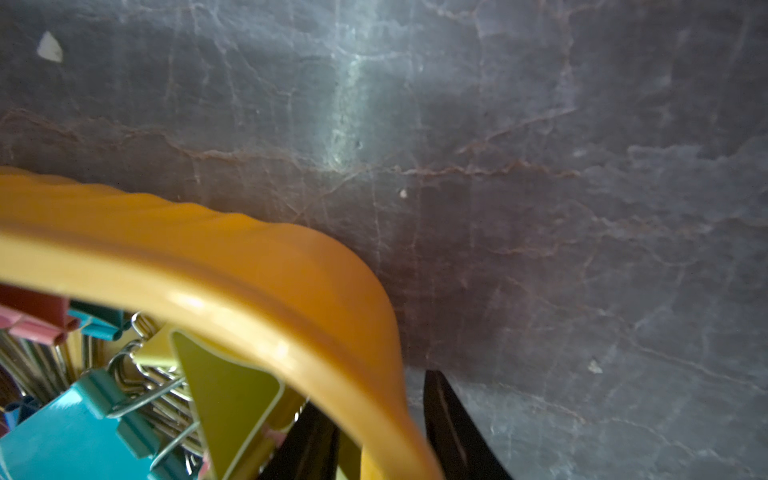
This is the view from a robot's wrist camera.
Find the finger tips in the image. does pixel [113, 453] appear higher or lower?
lower

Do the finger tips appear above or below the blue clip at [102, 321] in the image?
below

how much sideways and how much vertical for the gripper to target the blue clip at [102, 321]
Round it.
10 cm left, then 2 cm up

